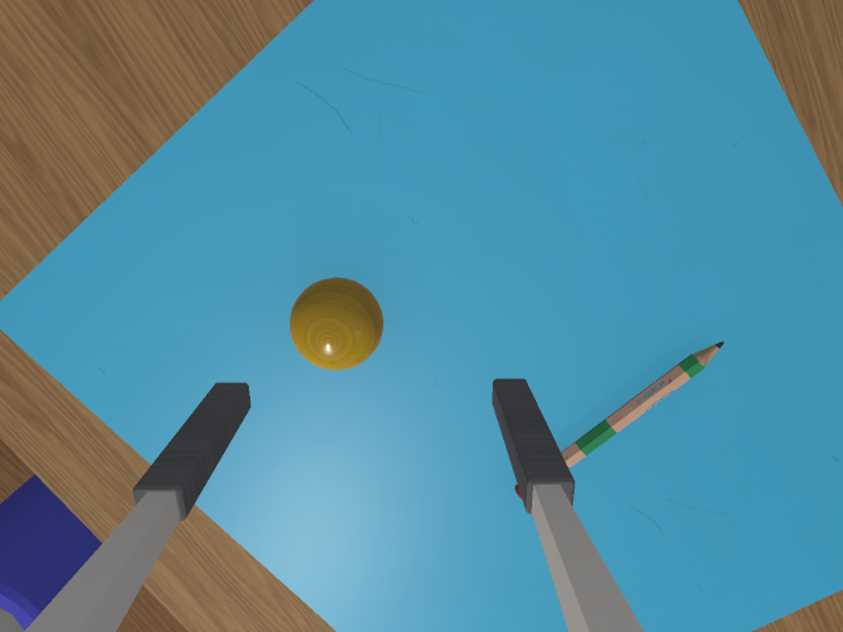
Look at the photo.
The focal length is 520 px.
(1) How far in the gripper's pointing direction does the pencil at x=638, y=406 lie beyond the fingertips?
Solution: 9.8 cm
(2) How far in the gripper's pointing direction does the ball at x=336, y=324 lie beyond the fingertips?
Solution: 7.3 cm
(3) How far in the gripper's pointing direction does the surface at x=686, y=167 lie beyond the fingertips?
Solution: 10.4 cm
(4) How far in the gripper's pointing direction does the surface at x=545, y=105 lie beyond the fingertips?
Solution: 10.6 cm
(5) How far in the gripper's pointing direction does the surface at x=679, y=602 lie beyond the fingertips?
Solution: 10.6 cm
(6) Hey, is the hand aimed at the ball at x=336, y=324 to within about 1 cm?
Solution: No
